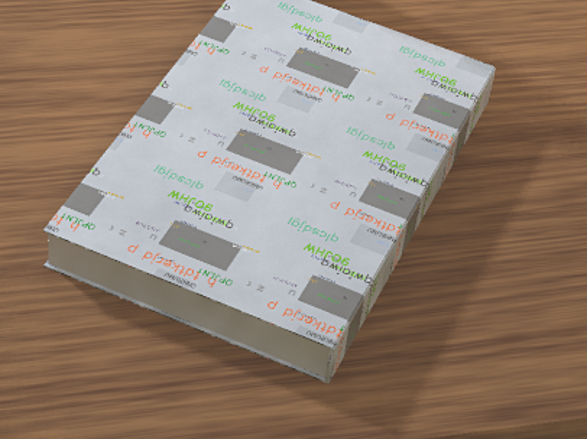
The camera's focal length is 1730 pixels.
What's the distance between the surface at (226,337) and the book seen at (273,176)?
around 9.3 centimetres
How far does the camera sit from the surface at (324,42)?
around 96.9 centimetres
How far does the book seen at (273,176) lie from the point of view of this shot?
around 89.2 centimetres
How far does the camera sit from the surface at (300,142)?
around 91.2 centimetres
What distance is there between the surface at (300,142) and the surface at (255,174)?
around 3.5 centimetres
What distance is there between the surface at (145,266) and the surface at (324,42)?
around 19.7 centimetres
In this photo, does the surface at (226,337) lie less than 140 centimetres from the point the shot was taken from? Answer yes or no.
yes
